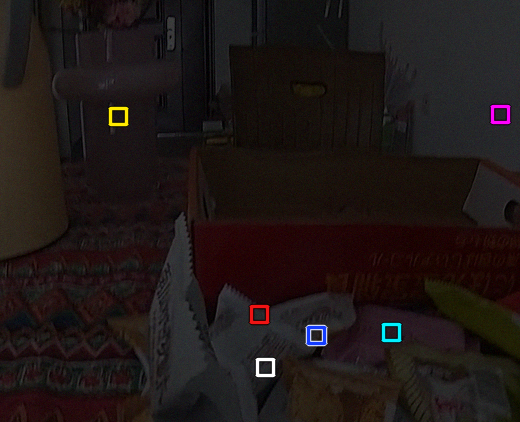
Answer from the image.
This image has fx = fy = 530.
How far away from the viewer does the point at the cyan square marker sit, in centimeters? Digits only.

30.8

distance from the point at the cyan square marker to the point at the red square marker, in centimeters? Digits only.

8.1

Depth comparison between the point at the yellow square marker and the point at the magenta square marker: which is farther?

point at the magenta square marker

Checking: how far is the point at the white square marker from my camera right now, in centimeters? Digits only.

26.9

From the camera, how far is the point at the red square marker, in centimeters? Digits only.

30.2

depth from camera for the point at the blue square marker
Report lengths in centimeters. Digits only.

30.0

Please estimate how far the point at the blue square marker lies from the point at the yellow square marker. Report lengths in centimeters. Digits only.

38.9

